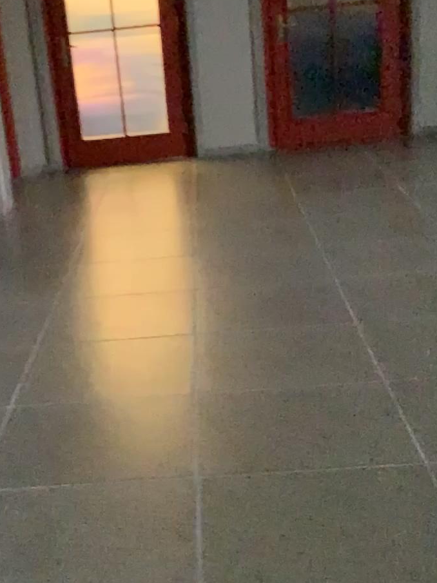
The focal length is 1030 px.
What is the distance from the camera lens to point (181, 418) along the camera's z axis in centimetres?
352

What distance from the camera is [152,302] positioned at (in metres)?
4.80

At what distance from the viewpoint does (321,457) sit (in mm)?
3173

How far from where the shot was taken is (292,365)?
3.92 m

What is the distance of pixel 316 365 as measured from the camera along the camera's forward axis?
3.91m

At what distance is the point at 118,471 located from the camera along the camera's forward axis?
10.4 feet
